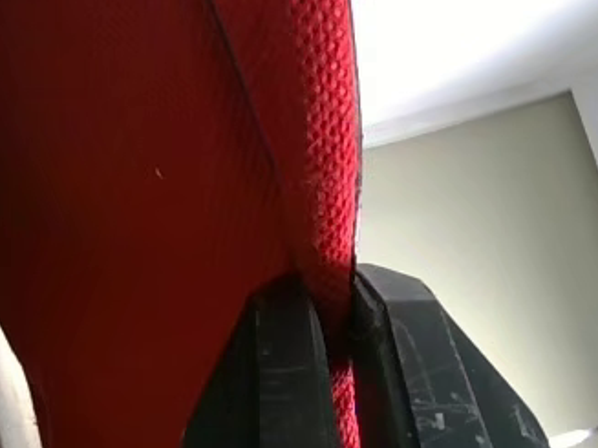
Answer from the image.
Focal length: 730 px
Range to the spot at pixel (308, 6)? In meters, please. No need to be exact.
0.07
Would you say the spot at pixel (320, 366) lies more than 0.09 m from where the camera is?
no
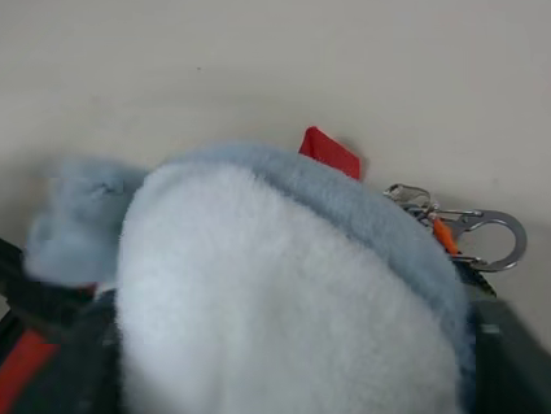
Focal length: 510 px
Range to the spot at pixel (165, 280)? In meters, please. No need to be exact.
0.07
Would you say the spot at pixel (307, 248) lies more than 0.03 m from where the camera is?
yes
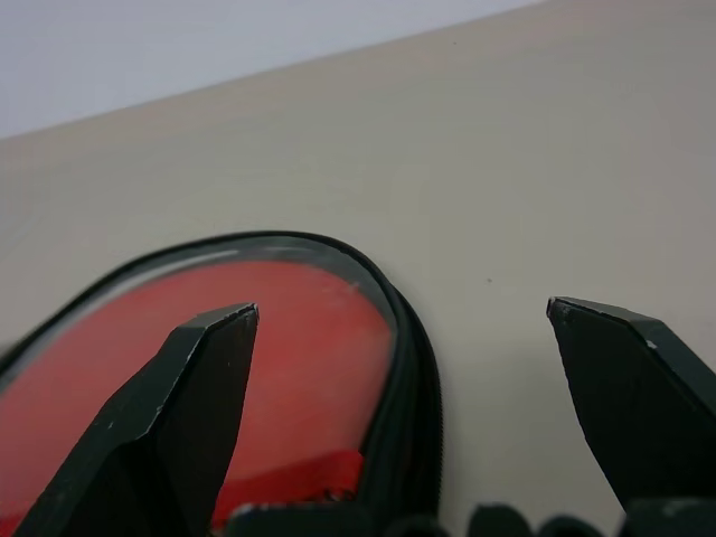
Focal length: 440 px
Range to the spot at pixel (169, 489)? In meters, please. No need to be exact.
0.06
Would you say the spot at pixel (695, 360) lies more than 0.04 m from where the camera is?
yes
